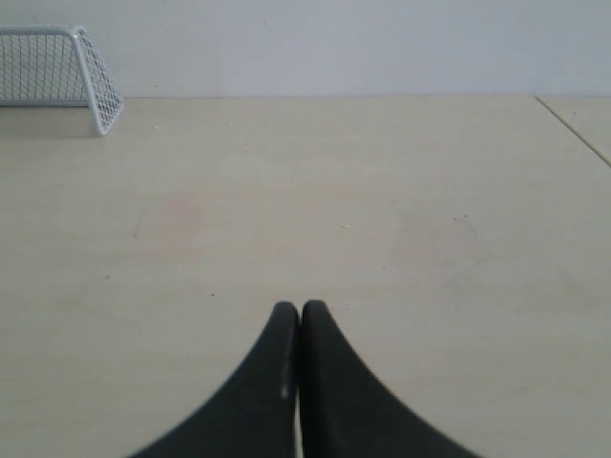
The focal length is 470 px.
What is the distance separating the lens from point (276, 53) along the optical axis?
657 millimetres

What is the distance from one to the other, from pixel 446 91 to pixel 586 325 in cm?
43.9

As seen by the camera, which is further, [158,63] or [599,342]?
[158,63]

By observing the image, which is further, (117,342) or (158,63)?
(158,63)

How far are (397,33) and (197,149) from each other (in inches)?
12.41

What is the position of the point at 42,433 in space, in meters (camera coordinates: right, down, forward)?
(-0.153, 0.131, 0.278)

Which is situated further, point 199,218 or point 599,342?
point 199,218

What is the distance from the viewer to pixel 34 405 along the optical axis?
11.51 inches

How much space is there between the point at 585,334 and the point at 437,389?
0.125 meters

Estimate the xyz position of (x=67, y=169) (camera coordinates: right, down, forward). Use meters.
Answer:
(-0.261, -0.046, 0.523)

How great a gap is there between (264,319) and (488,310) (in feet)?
0.554

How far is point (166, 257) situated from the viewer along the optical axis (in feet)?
1.331

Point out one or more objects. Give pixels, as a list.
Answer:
- net (38, 30)

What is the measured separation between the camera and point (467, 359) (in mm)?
322

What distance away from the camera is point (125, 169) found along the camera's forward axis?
0.526 metres

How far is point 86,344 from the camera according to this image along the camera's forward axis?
1.084 ft

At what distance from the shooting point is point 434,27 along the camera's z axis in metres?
0.639

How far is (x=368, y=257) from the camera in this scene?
1.338 ft
